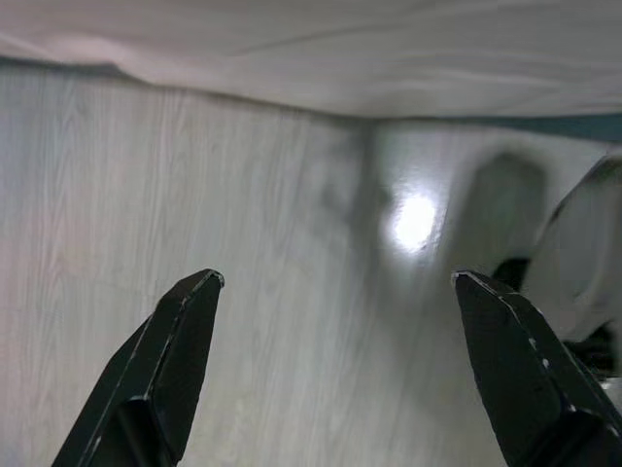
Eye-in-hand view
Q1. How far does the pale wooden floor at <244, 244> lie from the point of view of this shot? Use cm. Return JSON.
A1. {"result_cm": 53.7}

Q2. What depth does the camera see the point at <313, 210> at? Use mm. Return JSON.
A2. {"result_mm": 519}

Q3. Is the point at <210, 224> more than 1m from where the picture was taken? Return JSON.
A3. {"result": false}

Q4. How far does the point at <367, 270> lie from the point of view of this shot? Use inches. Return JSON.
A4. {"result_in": 20.4}

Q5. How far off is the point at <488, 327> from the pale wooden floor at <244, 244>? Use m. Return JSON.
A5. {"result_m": 0.464}

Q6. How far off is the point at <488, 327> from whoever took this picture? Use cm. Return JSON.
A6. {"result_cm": 9.3}

